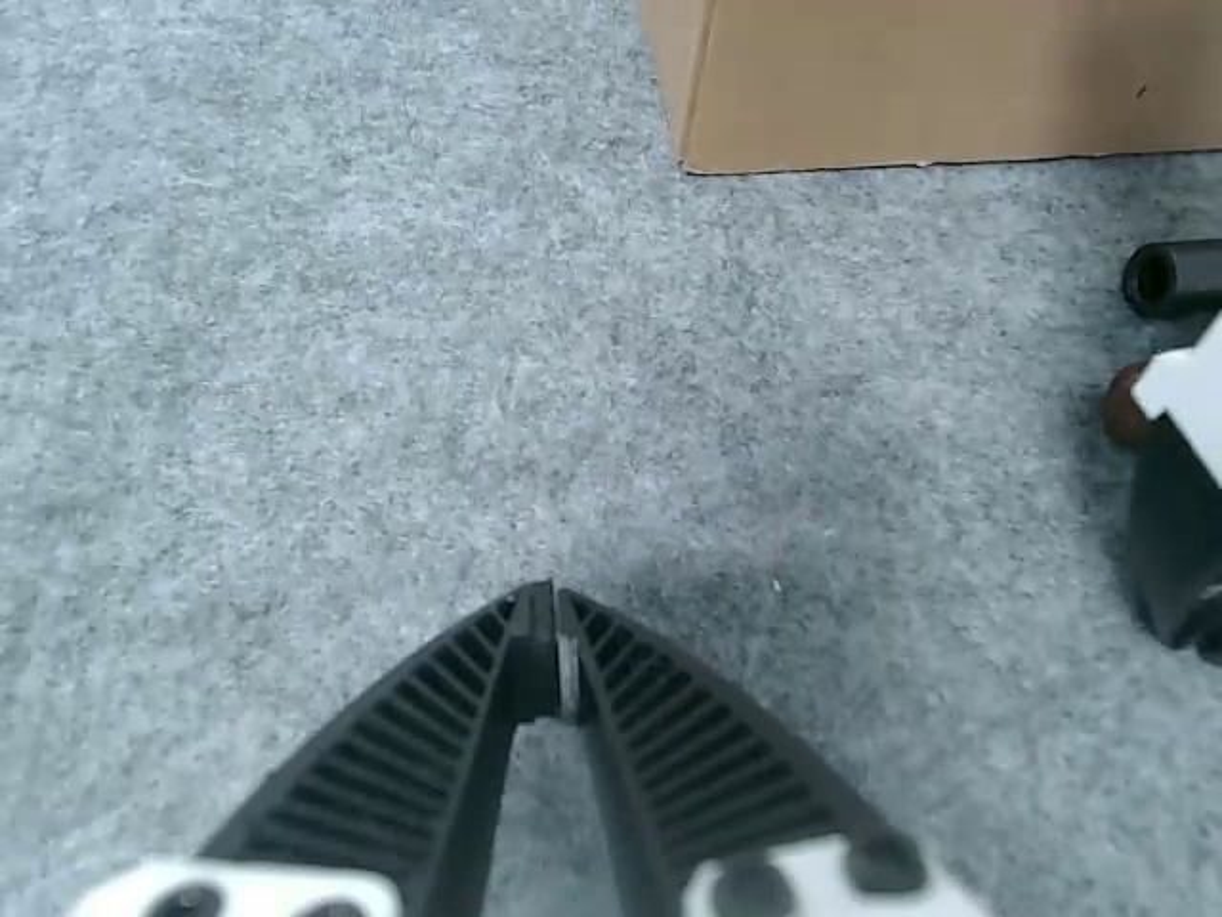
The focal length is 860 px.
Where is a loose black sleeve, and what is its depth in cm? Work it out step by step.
Location: (1167, 277)
Edges: (1171, 241), (1171, 319)
Span in pixels = 319 - 241 = 78 px
Actual span ≈ 1.9 cm
Depth = focal length × actual span / span in pixels = 860 × 1.9 / 78 = 20.9 cm
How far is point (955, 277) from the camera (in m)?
0.221
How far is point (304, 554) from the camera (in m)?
0.177
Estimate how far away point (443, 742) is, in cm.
9.6
